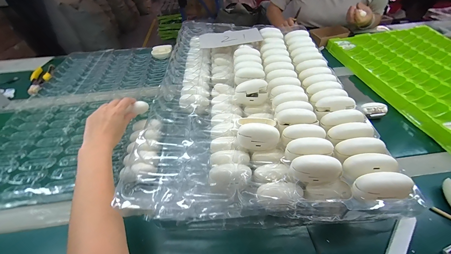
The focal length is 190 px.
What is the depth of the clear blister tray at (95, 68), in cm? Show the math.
Edge pixels: (44, 83), (165, 71)
Actual size: about 41.7 cm
Apparent size = sqrt((165 - 44)^2 + (83 - 71)^2) = 122 px
Distance = focal length * actual size / apparent size = 190 * 41.7 / 122 = 64.9 cm
